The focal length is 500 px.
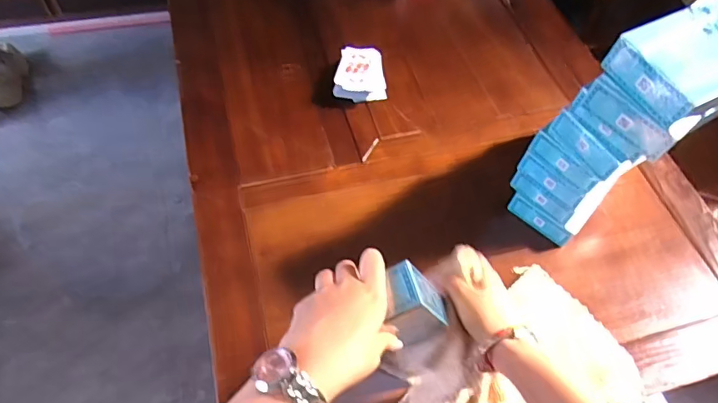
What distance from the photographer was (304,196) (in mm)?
726

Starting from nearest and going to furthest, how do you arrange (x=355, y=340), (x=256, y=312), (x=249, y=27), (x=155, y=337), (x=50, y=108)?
(x=355, y=340) < (x=256, y=312) < (x=249, y=27) < (x=155, y=337) < (x=50, y=108)

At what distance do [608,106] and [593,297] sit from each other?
0.294m

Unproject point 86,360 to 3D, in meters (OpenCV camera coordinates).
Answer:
(-0.690, 0.404, 1.265)

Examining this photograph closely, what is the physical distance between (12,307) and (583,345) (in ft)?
4.582

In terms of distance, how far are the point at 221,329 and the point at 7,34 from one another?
1571mm

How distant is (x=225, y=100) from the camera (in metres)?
0.811

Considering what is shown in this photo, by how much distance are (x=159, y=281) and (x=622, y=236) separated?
1.122m

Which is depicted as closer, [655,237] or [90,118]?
[655,237]

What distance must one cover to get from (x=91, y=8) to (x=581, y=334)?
6.471ft

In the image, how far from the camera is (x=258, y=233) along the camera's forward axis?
27.02 inches

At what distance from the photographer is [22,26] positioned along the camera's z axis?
1671 millimetres

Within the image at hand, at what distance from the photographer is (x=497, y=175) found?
77.0 cm

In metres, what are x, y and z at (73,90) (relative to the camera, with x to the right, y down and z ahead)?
(-1.089, -0.425, 1.909)

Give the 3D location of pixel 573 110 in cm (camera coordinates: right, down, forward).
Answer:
(24.7, -10.5, 57.5)

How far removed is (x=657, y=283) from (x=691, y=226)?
125 millimetres

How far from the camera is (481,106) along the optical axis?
2.815 ft

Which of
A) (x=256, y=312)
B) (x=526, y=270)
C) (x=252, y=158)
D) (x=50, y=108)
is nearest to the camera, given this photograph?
(x=256, y=312)

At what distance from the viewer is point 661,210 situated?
2.543 ft

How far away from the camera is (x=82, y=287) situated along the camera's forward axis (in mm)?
1358

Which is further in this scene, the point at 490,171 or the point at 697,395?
the point at 697,395

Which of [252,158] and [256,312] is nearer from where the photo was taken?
[256,312]

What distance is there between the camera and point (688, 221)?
0.762m
